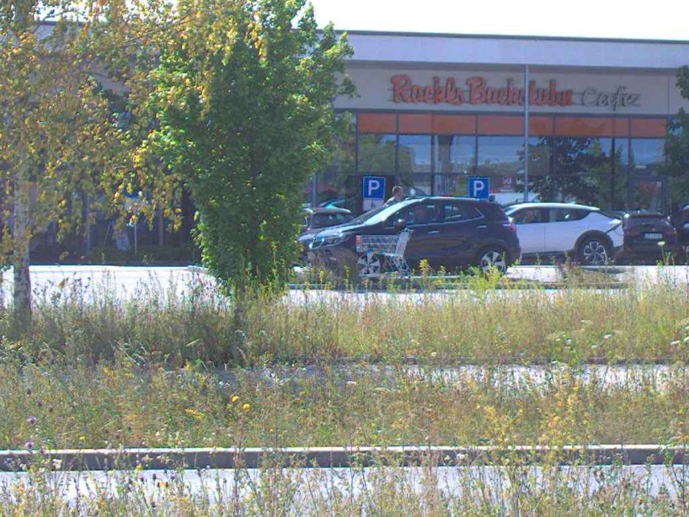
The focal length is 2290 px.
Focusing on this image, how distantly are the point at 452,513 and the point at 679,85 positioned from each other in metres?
65.2

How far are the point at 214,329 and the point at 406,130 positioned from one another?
51117 millimetres

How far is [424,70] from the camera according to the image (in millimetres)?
69895

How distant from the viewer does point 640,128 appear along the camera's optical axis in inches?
2836

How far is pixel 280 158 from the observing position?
27.0 meters

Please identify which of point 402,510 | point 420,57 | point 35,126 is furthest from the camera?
point 420,57

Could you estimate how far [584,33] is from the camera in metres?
66.5

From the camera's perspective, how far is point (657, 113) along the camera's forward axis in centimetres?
7203

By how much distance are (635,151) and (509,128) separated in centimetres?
727

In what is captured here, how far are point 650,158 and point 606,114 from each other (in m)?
1.99

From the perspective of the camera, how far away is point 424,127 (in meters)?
70.2

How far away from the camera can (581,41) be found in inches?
2617

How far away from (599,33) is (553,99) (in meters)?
4.74

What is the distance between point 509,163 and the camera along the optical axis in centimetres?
6420

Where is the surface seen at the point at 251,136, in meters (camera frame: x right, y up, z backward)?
(-1.07, 1.41, -26.56)

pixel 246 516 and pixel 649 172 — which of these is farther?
pixel 649 172

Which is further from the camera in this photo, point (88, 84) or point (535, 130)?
point (535, 130)

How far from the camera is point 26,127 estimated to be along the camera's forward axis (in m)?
20.4

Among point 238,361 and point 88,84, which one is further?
point 88,84

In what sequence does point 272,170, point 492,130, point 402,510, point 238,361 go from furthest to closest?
point 492,130 > point 272,170 > point 238,361 > point 402,510

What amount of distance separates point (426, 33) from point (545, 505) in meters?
57.2

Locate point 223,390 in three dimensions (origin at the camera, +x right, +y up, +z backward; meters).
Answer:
(-0.81, -0.87, -15.34)

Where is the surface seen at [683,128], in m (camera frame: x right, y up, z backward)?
(10.71, 4.07, -72.27)
